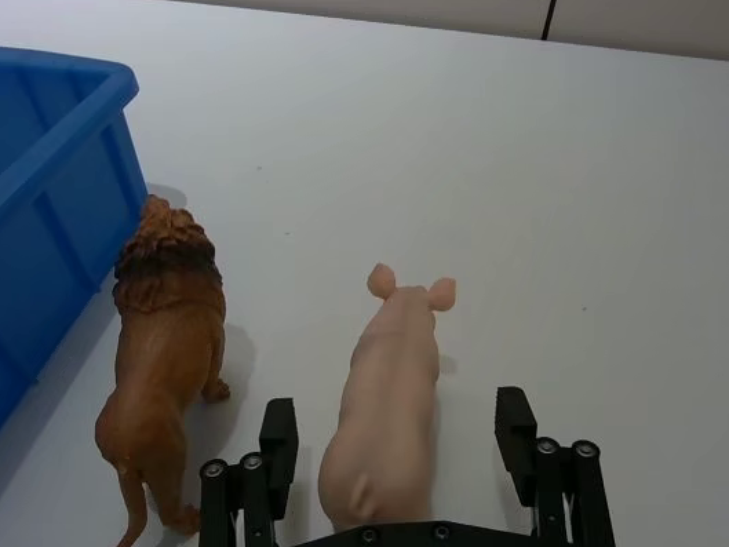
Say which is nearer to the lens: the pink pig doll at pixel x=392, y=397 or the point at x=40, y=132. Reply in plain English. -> Of the pink pig doll at pixel x=392, y=397 and the point at x=40, y=132, nearest the camera position is the pink pig doll at pixel x=392, y=397.
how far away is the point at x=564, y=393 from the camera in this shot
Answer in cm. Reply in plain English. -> The depth of the point at x=564, y=393 is 21.6 cm.
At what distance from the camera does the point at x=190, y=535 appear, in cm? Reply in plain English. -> The range from the camera to the point at x=190, y=535 is 17.5 cm.
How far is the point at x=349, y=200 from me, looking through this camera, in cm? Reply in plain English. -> Measured from the camera, the point at x=349, y=200 is 29.7 cm away.
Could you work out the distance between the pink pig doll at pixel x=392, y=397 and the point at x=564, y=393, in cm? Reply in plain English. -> The actual distance between the pink pig doll at pixel x=392, y=397 and the point at x=564, y=393 is close to 9.2 cm.
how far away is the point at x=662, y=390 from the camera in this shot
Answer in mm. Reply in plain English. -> The z-distance from the camera to the point at x=662, y=390 is 217 mm.
